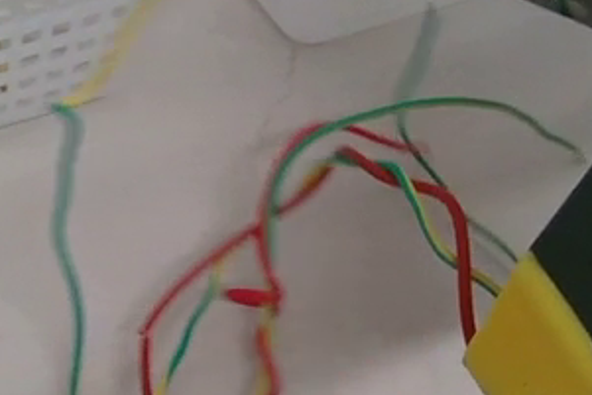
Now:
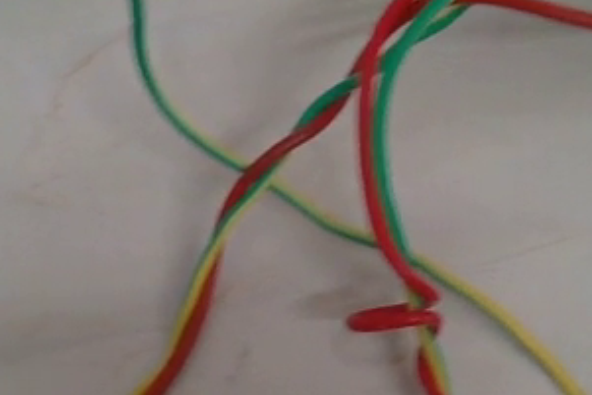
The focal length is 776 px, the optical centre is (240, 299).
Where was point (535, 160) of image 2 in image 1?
[126, 284]
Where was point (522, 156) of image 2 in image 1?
[116, 283]
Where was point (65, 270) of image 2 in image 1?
out of view
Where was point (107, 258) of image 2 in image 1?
out of view
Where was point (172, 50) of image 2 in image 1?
out of view
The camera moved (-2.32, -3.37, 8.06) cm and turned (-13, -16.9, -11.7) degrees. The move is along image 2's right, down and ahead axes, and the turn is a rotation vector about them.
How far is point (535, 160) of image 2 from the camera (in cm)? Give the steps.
Same point in image 1: (126, 284)
Lens distortion: small
Without the rotation = (126, 284) rotated by (13, 16.9, 11.7) degrees = (380, 104)
Parallax in x = 380 - 535 = -155 px
Pixels from centre = 380 - 240 = 140 px
Depth = (focal length * move right - pixels from centre * move ahead) / parallax = (776 * (-2.32) - 140 * 8.06) / (-155) = (-1800.32 - 1128.4) / (-155) = -2928.72 / (-155) = 18.9 cm
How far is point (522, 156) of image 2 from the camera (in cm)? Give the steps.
Same point in image 1: (116, 283)
Lens distortion: small
Without the rotation = (116, 283) rotated by (13, 16.9, 11.7) degrees = (370, 101)
Parallax in x = 370 - 522 = -152 px
Pixels from centre = 370 - 240 = 130 px
Depth = (focal length * move right - pixels from centre * move ahead) / parallax = (776 * (-2.32) - 130 * 8.06) / (-152) = (-1800.32 - 1047.8) / (-152) = -2848.12 / (-152) = 18.7 cm
